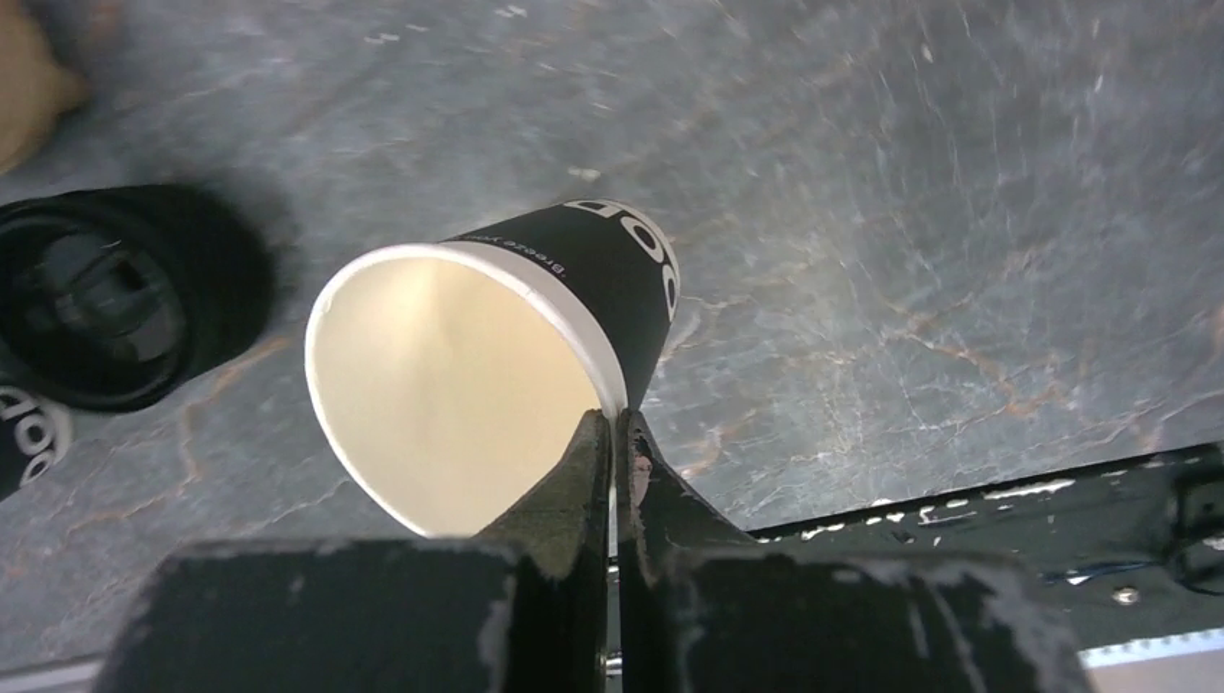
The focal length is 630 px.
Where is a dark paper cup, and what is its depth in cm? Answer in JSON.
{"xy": [487, 332], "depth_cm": 19.5}
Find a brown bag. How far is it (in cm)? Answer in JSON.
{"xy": [39, 87], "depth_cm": 25.6}
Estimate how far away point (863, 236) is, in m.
0.304
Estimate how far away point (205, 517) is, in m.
0.363
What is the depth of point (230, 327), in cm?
28.5
